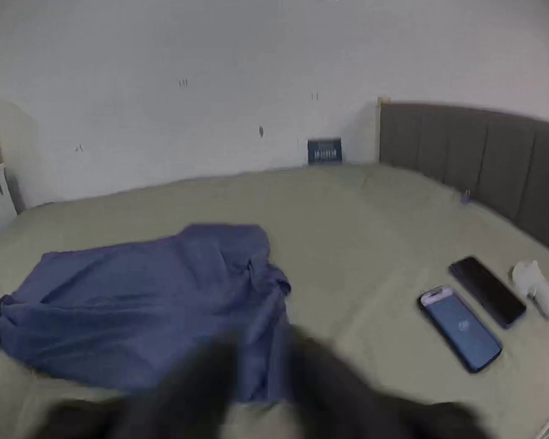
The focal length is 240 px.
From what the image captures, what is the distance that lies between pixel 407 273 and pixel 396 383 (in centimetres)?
20.2

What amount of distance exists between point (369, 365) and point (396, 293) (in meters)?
0.135

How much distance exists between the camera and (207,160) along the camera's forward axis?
1.087 metres

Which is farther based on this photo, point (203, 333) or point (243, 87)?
point (243, 87)

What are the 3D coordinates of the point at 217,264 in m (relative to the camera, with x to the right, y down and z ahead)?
(-0.096, 0.076, 0.390)

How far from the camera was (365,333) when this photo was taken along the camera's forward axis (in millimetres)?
274

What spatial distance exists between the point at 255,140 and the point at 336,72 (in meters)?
0.529

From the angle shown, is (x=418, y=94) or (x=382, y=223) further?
(x=418, y=94)

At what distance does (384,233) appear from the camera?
48.1 cm

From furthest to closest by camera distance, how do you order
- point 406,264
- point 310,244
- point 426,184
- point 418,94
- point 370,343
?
point 418,94 > point 426,184 > point 310,244 > point 406,264 > point 370,343

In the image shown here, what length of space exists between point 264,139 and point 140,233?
74.4 cm

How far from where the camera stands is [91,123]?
35.47 inches

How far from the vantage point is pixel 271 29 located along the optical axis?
2.863ft

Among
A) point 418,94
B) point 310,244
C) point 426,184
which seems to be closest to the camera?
point 310,244

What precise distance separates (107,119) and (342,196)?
1.123 metres

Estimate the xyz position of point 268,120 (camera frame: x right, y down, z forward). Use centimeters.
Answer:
(-2.8, -46.3, 105.7)

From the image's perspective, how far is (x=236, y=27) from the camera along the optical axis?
847 millimetres

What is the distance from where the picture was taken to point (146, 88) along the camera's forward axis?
89.5 centimetres

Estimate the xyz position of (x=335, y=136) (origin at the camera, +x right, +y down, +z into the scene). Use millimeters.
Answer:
(305, -417, 1128)

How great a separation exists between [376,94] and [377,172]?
51.6 cm

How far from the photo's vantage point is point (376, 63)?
98.9cm

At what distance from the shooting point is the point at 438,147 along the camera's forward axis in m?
0.662

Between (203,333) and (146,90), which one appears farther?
(146,90)
